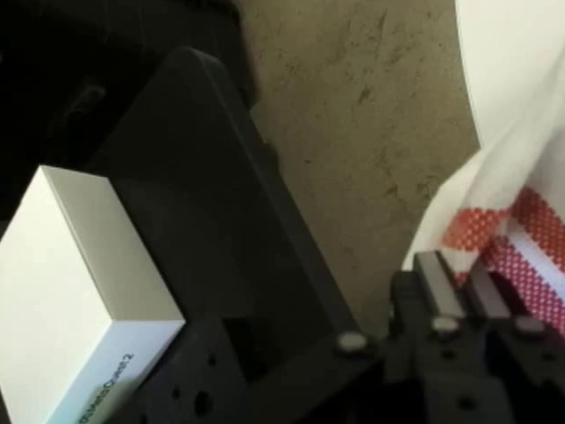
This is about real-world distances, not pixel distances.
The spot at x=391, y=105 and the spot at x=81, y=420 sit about 1.1 m from each other.
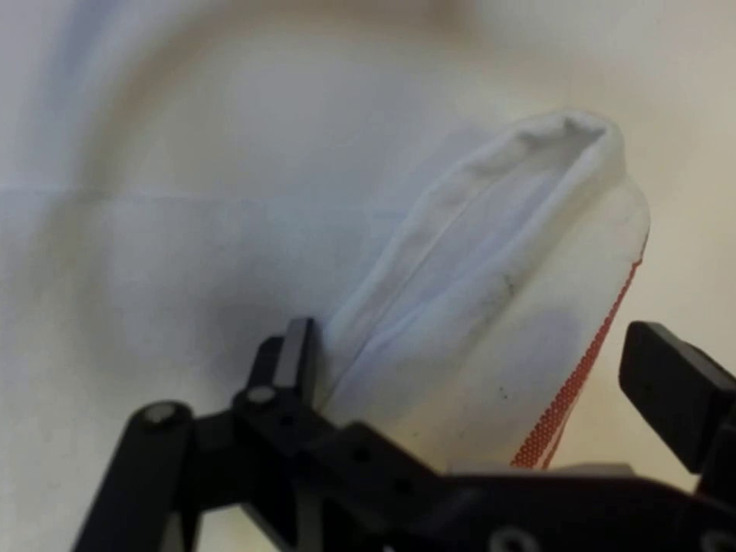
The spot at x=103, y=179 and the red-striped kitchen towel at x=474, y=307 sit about 0.1 m from each other.
